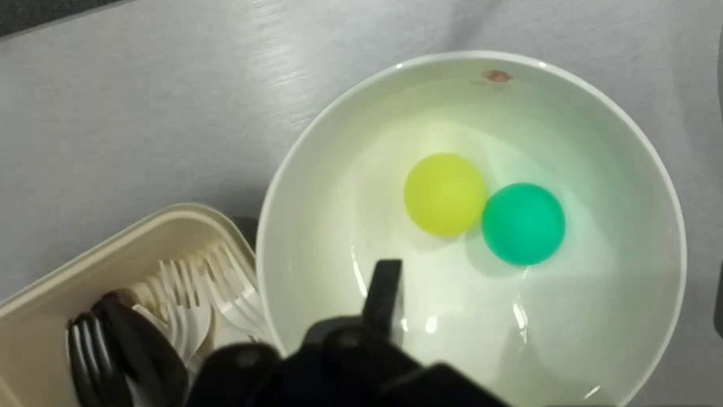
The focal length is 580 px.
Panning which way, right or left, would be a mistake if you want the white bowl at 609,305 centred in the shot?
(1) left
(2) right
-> 1
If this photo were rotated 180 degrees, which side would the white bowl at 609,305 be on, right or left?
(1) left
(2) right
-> 1
